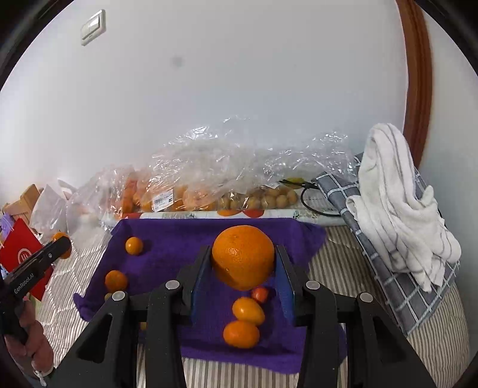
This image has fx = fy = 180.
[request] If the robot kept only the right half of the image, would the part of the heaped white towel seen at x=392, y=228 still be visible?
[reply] Yes.
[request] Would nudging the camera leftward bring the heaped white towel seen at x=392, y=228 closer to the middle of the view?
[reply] No.
